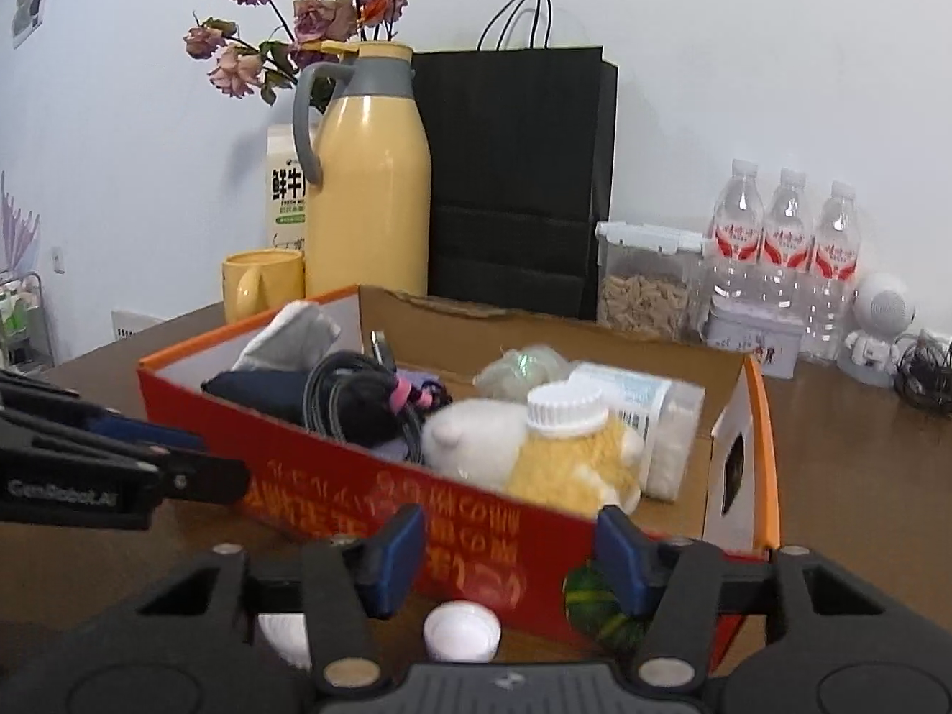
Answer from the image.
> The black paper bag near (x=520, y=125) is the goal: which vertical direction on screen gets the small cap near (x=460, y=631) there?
Up.
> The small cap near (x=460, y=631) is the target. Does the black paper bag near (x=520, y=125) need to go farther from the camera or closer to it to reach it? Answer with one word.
Closer.
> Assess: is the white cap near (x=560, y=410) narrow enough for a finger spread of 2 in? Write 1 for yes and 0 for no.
1
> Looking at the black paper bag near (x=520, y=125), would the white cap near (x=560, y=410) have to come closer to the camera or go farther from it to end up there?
Farther.
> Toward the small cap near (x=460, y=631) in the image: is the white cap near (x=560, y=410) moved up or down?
Down.
